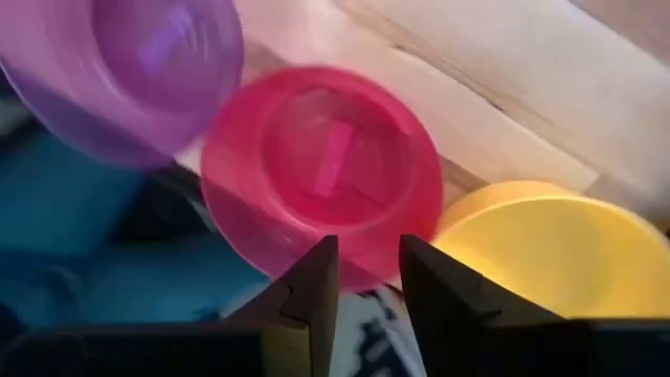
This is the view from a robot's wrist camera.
lateral delta fingertips to the red bowl near (319, 169)
Report lengths in cm. Leave out the unit. Count right as positive. -2.5
Would a move to the left bring the gripper in line with the yellow bowl near (555, 251)? Write 1 for yes and 0 for no. 0
Quick sanity check: is the purple bowl near (131, 73) closer than 31 cm to the end effector tips? Write 1 for yes and 0 for no. 1
